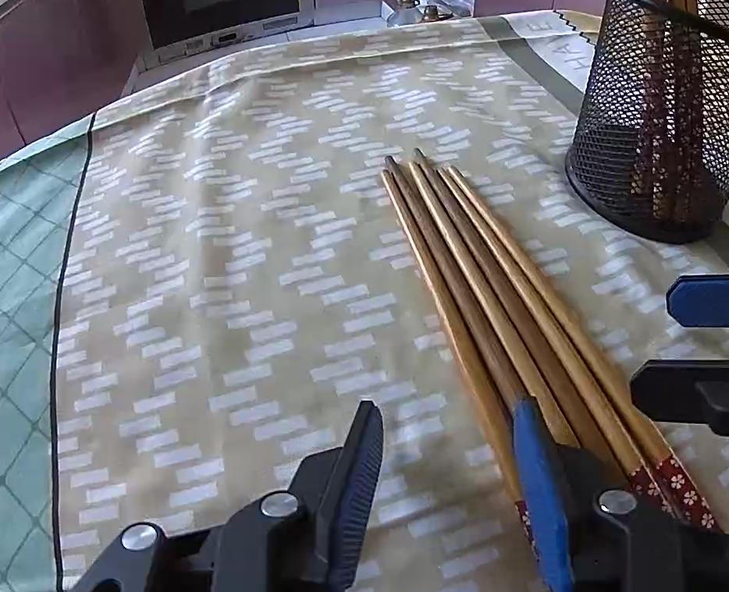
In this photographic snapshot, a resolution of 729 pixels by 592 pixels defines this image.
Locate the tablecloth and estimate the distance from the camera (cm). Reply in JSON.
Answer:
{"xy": [210, 254], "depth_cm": 18.4}

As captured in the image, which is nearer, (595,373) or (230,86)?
(595,373)

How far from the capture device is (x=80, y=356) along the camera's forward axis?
160 mm

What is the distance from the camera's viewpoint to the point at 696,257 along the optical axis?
0.543 ft

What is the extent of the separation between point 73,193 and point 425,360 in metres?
0.21

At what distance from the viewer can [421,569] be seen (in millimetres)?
110

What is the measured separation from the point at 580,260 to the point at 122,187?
215 mm

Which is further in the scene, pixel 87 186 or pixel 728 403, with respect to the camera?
pixel 87 186

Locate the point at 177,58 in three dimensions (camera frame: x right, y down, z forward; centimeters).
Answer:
(-97.9, -115.6, 206.9)

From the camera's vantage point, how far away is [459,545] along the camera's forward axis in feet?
0.37

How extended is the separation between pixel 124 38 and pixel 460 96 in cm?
231.3

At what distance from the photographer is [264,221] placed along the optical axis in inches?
7.67

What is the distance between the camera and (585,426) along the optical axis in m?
0.12

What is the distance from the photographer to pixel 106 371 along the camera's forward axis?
0.509 feet

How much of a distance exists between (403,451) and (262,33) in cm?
246.8

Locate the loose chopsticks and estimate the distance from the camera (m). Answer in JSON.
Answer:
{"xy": [483, 285], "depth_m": 0.160}

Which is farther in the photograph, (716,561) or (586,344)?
(586,344)

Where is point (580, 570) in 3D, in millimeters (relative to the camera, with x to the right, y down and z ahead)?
(32, 44, 61)

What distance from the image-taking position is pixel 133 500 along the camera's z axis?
0.13 meters
